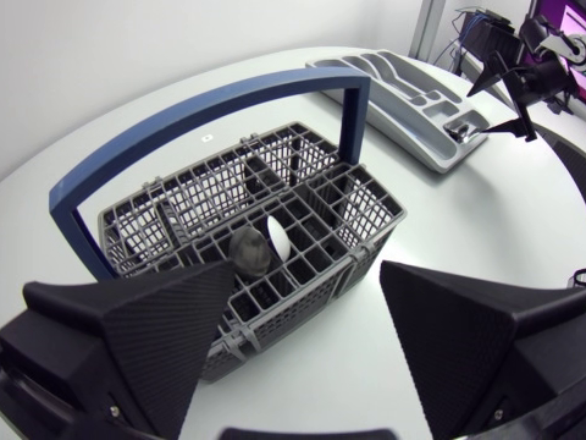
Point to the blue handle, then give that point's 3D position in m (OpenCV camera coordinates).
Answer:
[209, 116], at (-0.039, -0.047, 0.116)

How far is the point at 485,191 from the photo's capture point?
394 millimetres

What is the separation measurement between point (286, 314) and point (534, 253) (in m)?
0.414

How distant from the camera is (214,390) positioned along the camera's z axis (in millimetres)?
225

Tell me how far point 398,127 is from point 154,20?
1.807ft

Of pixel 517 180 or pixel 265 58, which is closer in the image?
pixel 517 180

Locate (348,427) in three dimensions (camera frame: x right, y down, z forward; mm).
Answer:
(49, 200, 207)

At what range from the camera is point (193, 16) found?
0.476 meters

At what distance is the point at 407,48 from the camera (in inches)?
41.94

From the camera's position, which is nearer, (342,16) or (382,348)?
(382,348)

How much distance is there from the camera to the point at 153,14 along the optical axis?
41.2 cm

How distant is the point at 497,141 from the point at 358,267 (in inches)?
20.97

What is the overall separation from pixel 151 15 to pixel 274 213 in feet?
1.824

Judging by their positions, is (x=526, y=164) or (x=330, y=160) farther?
(x=526, y=164)

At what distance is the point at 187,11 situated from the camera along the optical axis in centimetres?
45.7

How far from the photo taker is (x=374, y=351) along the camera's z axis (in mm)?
254

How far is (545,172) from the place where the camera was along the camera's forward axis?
445 mm

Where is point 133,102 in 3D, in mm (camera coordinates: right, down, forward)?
(-367, -259, 513)
